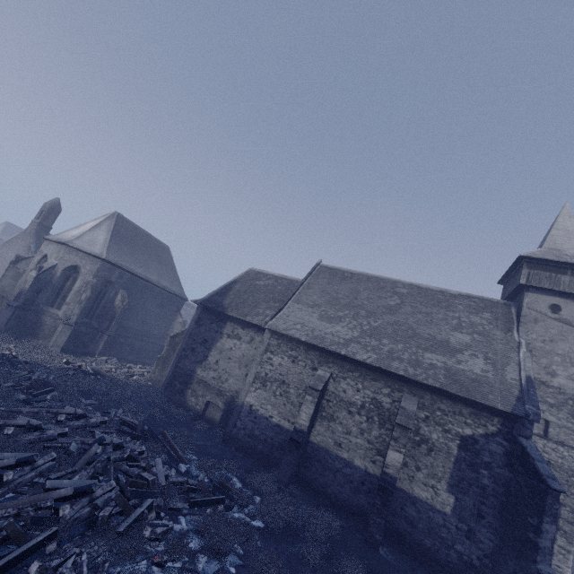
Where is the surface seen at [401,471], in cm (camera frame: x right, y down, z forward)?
(513, 826, 1287)

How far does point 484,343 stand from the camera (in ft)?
49.1

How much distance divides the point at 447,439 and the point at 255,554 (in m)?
9.15

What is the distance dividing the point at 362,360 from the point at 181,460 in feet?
30.9

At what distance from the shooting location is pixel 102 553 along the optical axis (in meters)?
6.40

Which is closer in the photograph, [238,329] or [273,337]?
[273,337]

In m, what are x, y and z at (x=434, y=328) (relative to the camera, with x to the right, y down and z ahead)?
(8.30, 2.35, 16.14)

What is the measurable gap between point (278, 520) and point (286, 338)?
8.71 meters

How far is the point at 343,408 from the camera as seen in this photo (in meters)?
14.7

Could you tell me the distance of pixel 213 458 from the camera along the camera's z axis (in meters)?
12.9

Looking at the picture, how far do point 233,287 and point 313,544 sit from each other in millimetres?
16273

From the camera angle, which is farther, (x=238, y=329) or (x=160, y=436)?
(x=238, y=329)

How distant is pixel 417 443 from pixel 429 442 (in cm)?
49

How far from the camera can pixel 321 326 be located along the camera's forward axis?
1728 cm

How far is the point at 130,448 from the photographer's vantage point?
10.6m

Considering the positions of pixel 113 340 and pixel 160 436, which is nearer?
pixel 160 436

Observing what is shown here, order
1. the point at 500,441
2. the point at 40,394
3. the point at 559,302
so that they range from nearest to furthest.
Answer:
the point at 500,441, the point at 40,394, the point at 559,302

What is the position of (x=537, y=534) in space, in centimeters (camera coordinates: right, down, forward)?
(862, 853, 987)

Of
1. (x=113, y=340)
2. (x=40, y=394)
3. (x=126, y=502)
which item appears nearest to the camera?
(x=126, y=502)

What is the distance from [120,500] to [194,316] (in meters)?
16.2

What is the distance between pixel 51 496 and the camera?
6.91 metres

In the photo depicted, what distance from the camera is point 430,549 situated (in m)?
11.6

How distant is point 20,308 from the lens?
64.7ft
